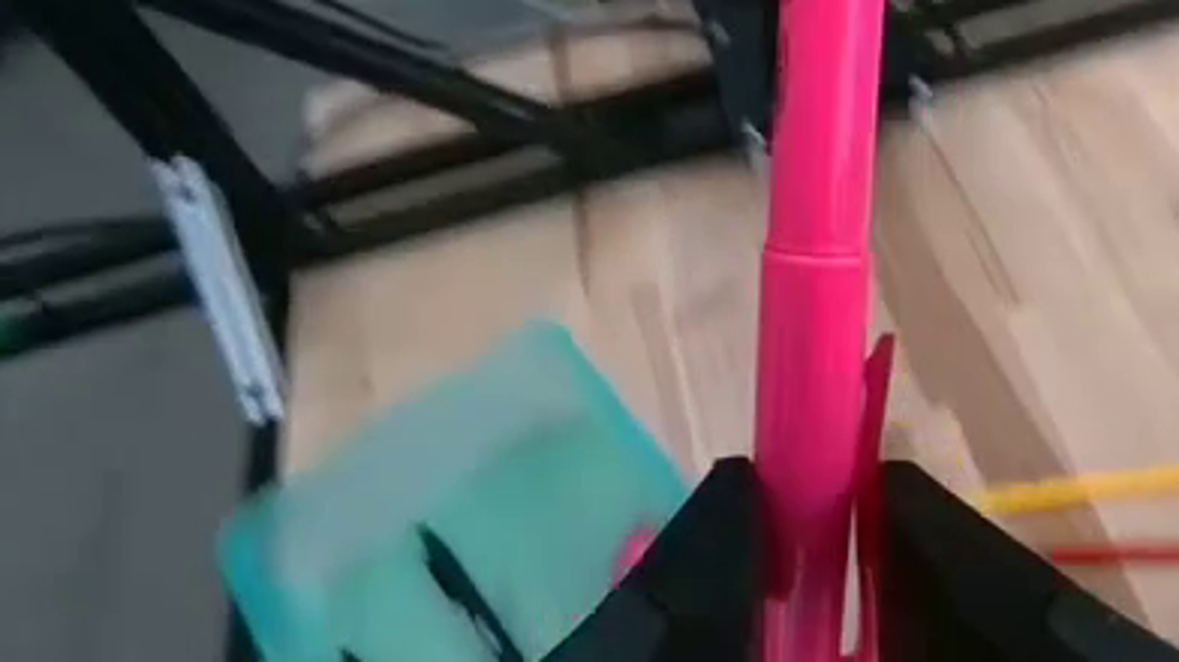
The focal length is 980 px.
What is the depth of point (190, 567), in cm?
156.4
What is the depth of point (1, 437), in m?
1.81
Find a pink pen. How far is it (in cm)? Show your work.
Location: (819, 395)
Opposite edges: (763, 288), (868, 289)
Apparent size = √((868 - 763)² + (289 - 288)²) = 105 px
Actual size ≈ 1.1 cm
Distance from the camera = focal length · actual size / apparent size = 980 · 1.1 / 105 = 10.3 cm
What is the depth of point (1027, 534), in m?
0.45
